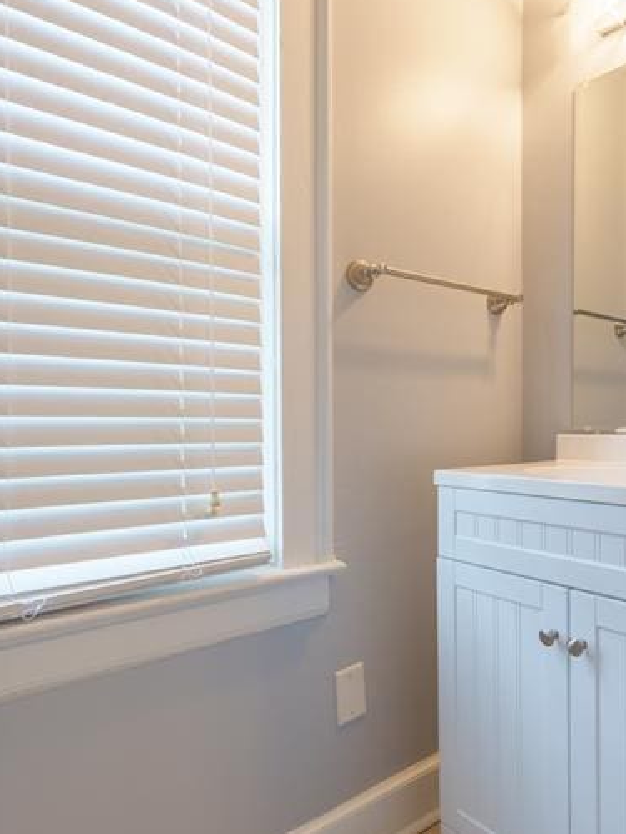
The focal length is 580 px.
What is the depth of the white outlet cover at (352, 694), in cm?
119.1
